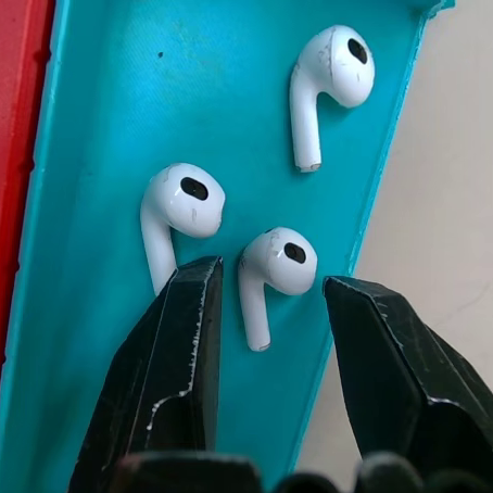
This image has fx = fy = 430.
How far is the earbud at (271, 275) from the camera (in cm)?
10.3
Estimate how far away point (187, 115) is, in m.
0.094
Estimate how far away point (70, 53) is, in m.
0.069
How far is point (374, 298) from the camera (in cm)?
7.6
